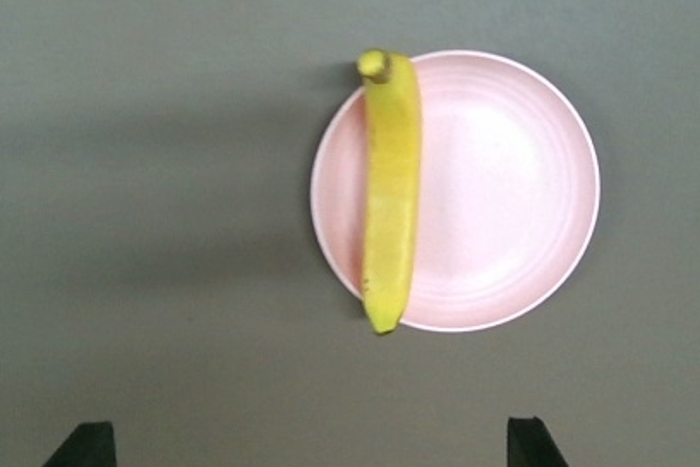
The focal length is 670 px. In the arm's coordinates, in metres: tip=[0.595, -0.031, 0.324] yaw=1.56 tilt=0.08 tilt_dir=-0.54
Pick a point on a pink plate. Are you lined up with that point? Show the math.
Pink plate: pixel (510, 170)
Spot straight below the gripper: (353, 194)
Gap right in the image ≈ 0.112 m
Gap up in the image ≈ 0.014 m
Image right, in the arm's axes = (cos(yaw), sin(yaw)) = (cos(1.56), sin(1.56)) = (0.011, 1.000)
Image up, in the arm's axes = (-sin(yaw), cos(yaw)) = (-1.000, 0.011)
Move = gap right × image right + gap up × image up = 0.112 × (0.011, 1.000) + 0.014 × (-1.000, 0.011) = (-0.013, 0.112) m
New position = tip + move = (0.595, -0.031) + (-0.013, 0.112) = (0.582, 0.081) m
Length of the move = √((-0.013)² + 0.112²) = 0.113 m
Lined up (within 0.02 m)? 0.113 ≥ 0.02, so no
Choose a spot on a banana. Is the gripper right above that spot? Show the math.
Banana: pixel (392, 91)
Spot straight below the gripper: (353, 194)
Gap right in the image ≈ 0.026 m
Gap up in the image ≈ 0.073 m
Image right, in the arm's axes = (cos(yaw), sin(yaw)) = (cos(1.56), sin(1.56)) = (0.011, 1.000)
Image up, in the arm's axes = (-sin(yaw), cos(yaw)) = (-1.000, 0.011)
Move = gap right × image right + gap up × image up = 0.026 × (0.011, 1.000) + 0.073 × (-1.000, 0.011) = (-0.073, 0.027) m
New position = tip + move = (0.595, -0.031) + (-0.073, 0.027) = (0.522, -0.004) m
Length of the move = √((-0.073)² + 0.027²) = 0.078 m
Lined up (within 0.02 m)? 0.078 ≥ 0.02, so no
